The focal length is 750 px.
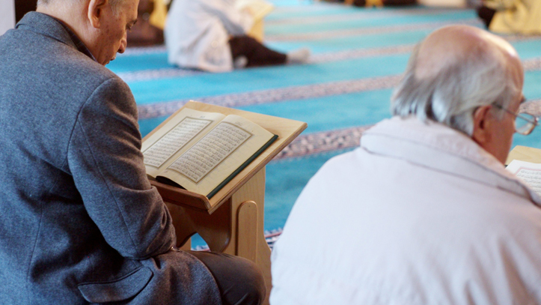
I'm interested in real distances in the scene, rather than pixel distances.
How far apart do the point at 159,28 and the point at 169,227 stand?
6.94 meters

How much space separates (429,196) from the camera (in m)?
1.01

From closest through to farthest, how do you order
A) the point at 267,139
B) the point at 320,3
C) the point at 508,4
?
the point at 267,139 < the point at 508,4 < the point at 320,3

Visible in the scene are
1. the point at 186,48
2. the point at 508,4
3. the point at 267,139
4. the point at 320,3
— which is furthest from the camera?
the point at 320,3

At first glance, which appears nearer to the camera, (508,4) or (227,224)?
(227,224)

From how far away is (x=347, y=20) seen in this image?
1026 centimetres

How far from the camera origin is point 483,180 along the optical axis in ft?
3.37

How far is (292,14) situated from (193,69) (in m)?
4.85

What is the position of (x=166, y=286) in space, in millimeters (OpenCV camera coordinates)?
(-218, 282, 1576)

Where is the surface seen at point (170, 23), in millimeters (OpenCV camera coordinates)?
(-924, -1188, 6924)

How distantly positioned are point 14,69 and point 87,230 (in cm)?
34

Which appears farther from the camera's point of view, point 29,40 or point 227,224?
point 227,224

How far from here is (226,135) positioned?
1995 mm

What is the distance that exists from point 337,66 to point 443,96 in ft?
18.7

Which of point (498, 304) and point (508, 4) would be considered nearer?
point (498, 304)

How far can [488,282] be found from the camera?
0.96 m

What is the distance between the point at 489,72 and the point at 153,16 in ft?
26.2

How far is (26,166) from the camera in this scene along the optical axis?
141cm

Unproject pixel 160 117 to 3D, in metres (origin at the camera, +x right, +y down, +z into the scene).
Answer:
(-0.69, -0.22, 4.75)

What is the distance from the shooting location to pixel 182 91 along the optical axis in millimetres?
5663

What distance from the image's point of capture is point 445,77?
41.4 inches

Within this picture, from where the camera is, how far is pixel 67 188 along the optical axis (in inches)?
57.3

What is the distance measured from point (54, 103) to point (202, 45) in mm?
5362
